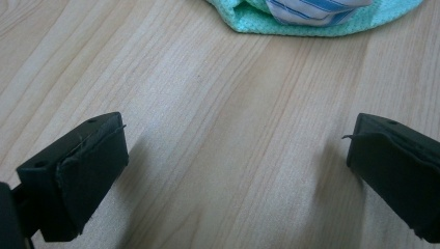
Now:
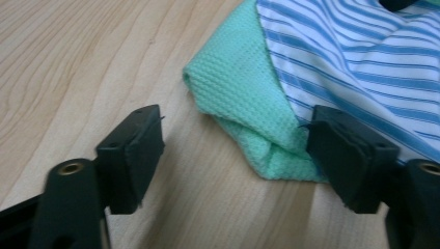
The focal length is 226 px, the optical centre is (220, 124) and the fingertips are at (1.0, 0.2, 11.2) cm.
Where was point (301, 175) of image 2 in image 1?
[266, 28]
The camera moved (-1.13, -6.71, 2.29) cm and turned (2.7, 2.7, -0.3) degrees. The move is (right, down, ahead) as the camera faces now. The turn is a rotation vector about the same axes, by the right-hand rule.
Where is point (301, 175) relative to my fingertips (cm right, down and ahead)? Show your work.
In image 1: (266, 28)
Lens distortion: small
Without the rotation = (266, 28) rotated by (-2.7, -2.7, 0.3) degrees = (255, 41)
Parallax in y = 41 − 175 = -134 px
Pixels from centre = 41 − 124 = -83 px
Depth = (focal length × move down − pixels from centre × move ahead) ÷ parallax = (226 × (-6.71) − (-83) × 2.29) ÷ (-134) = (-1516.46 − (-190.07)) ÷ (-134) = -1326.39 ÷ (-134) = 9.9 cm
Right of the camera = (x − centre x) × depth ÷ focal length = (301 − 220) × 9.9 ÷ 226 = 3.5 cm
Down from the camera = (y − centre y) × depth ÷ focal length = (175 − 124) × 9.9 ÷ 226 = 2.2 cm
From the fingertips = (right, down, depth) − fingertips = (3.5, 2.2, 9.9) − (1.0, 0.2, 11.2) = (2.5, 2.0, -1.3) cm
If I closed now, would that point be between the fingertips? maybe
